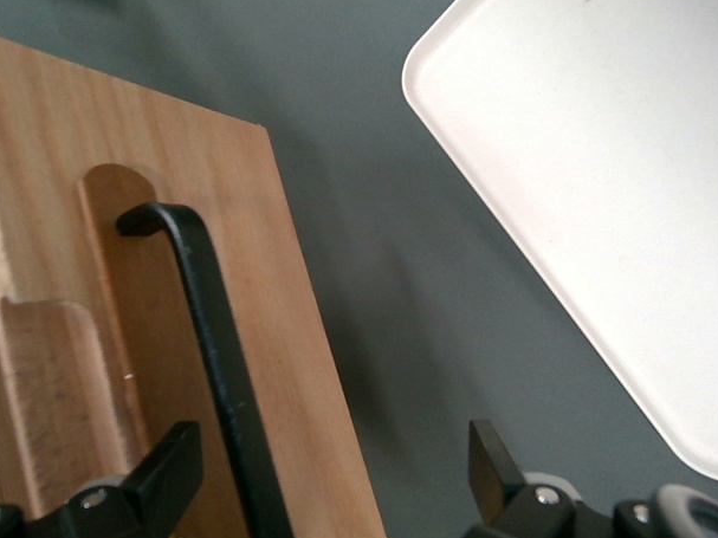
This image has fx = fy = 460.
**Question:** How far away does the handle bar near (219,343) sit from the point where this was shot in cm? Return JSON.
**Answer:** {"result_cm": 15.3}

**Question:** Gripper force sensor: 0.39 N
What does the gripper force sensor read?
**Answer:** The gripper force sensor reads 0.39 N.

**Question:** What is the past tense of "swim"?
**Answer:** Swam

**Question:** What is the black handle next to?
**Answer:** The black handle is next to a rounded recess in the board on the left.

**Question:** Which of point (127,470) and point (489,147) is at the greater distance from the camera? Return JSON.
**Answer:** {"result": "point (489,147)"}

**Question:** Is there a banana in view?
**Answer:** No, there isn't.

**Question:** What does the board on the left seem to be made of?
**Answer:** It seems to be made of wood.

